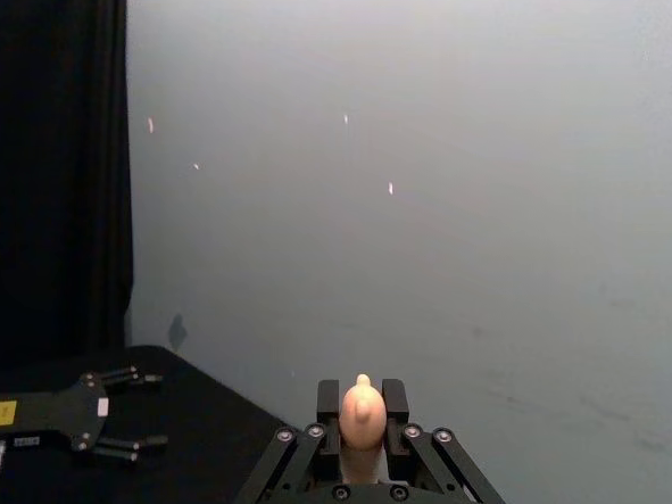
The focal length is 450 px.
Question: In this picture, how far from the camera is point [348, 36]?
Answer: 55.3 cm.

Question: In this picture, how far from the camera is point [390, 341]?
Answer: 53.4 cm.

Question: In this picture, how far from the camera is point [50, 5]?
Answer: 87.1 cm.

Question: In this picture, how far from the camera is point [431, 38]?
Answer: 47.9 cm.

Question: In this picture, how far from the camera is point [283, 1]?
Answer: 62.8 cm.

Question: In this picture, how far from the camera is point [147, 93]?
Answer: 90.6 cm.

